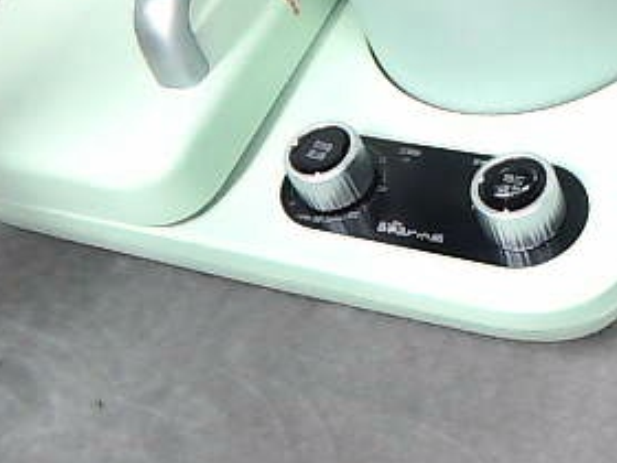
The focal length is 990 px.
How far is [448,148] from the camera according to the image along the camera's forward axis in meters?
0.409

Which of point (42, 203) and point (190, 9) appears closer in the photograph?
point (190, 9)

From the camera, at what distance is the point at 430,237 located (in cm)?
38.3

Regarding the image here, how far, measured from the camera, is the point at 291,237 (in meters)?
0.411

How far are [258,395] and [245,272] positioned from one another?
0.179ft

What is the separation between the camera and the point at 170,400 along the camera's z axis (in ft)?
1.485

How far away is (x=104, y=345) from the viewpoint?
19.16 inches

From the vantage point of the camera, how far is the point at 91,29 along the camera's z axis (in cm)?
48.5

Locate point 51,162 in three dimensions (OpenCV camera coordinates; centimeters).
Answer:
(-10.7, -2.9, 44.4)

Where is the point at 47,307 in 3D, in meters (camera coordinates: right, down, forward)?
(-0.127, 0.038, 0.516)

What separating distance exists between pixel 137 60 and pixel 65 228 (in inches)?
3.37

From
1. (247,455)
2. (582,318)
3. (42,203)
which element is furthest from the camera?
(42,203)

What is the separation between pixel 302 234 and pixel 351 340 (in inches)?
2.25

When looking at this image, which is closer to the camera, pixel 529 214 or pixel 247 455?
pixel 529 214

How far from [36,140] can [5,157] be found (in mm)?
16

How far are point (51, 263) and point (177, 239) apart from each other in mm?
122

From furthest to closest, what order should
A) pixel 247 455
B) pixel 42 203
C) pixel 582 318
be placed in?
pixel 42 203
pixel 247 455
pixel 582 318

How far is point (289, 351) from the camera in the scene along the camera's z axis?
0.444 m

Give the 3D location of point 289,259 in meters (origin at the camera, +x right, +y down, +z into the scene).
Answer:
(-0.007, 0.011, 0.407)

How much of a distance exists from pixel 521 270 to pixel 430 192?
0.182 ft

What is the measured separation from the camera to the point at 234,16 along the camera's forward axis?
0.446m

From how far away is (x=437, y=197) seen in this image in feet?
1.287

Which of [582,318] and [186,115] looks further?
[186,115]
